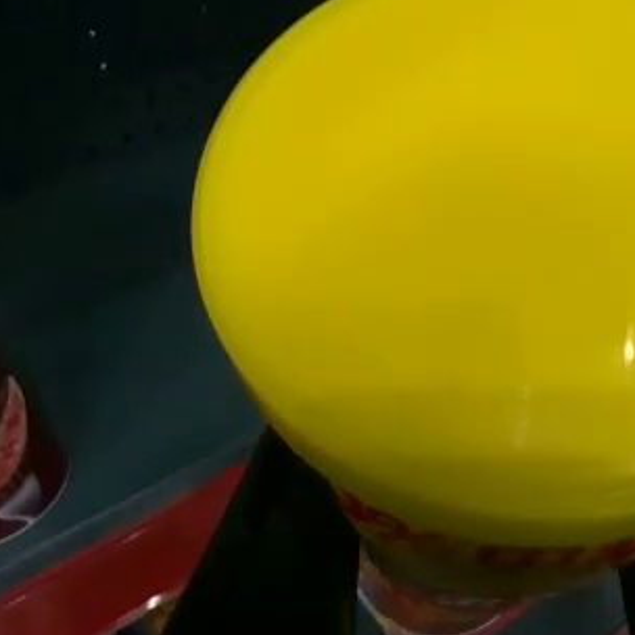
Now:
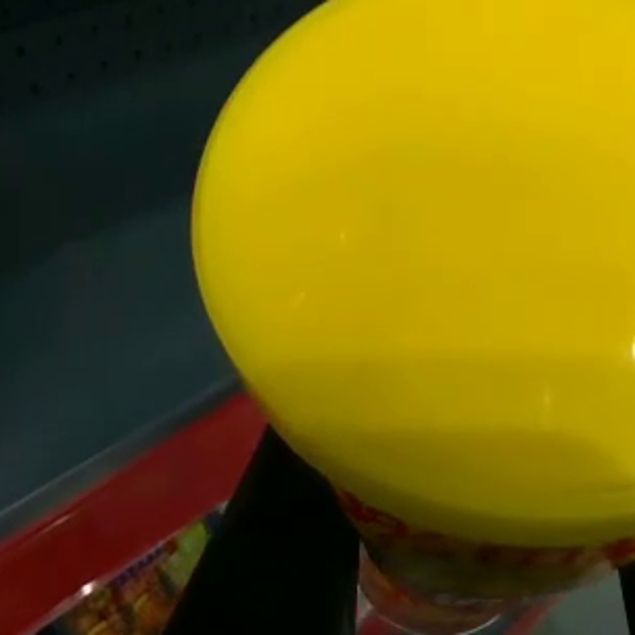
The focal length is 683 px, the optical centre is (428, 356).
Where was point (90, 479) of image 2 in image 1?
[192, 483]
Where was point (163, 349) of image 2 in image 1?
hidden
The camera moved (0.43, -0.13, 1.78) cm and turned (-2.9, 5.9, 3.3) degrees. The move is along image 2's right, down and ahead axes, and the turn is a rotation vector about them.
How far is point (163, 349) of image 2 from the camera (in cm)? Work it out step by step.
Same point in image 1: hidden, so can't triangulate
Estimated depth: about 31.1 cm
